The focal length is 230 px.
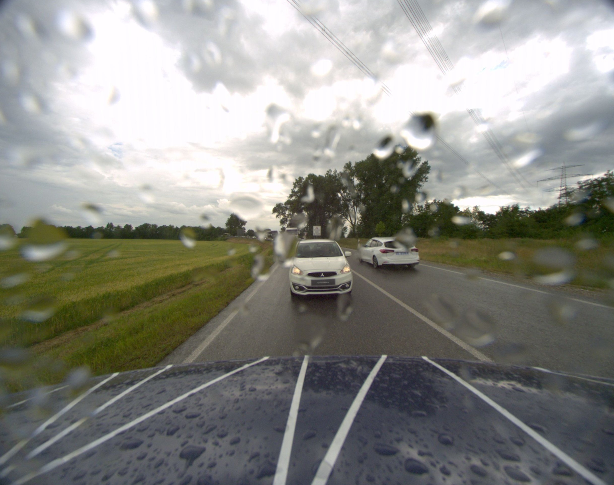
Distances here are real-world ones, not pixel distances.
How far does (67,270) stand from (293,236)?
1291 inches

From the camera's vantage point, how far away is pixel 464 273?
9.33 m

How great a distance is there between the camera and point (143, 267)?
16.8 metres

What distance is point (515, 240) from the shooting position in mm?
31971

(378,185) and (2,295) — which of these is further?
(378,185)

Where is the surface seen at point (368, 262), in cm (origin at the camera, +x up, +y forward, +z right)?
(-101, 1131, 307)

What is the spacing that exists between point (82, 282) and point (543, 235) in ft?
174

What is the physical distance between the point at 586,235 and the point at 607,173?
44.7ft

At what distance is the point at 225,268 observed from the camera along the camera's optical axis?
18.2 m

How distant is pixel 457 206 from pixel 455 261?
61.2 metres

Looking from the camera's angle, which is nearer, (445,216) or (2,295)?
(2,295)

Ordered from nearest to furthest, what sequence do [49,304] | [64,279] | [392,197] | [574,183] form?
[49,304] → [64,279] → [574,183] → [392,197]

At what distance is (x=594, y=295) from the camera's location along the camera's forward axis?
5.82 meters

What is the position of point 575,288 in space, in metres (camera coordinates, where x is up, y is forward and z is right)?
(-1.40, 7.03, 8.27)

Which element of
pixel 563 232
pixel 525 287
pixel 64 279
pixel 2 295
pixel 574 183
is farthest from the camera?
pixel 574 183

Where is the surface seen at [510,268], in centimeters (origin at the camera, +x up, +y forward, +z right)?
(-112, 997, 887)

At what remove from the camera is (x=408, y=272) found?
8.19 meters

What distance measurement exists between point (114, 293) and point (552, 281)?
1525 centimetres

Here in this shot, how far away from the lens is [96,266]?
18993 mm

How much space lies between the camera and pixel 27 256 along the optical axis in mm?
27011

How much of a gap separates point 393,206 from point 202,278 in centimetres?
6728

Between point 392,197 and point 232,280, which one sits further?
point 392,197

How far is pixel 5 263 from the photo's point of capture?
20.3 m
